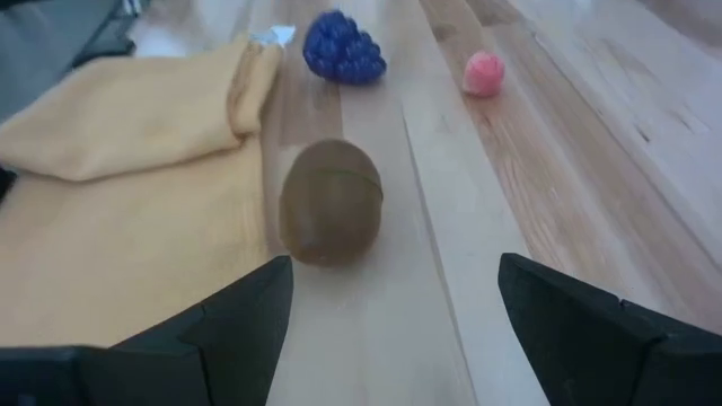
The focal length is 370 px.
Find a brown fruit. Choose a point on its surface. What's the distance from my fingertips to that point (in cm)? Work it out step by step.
Where the fingertips would meet: at (398, 268), depth ≈ 10.9 cm
Brown fruit: at (329, 201), depth ≈ 16.5 cm
Forward = object depth − fingertip depth = 16.5 − 10.9 = 5.6 cm
Right of the fingertips ≈ -2.5 cm
Down from the fingertips ≈ -2.1 cm
Straight-line distance = √(forward² + right² + down²) = √(5.6² + (-2.5)² + (-2.1)²) = 6.5 cm
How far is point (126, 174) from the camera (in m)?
0.249
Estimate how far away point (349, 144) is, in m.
0.189
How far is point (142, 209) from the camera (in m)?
0.226
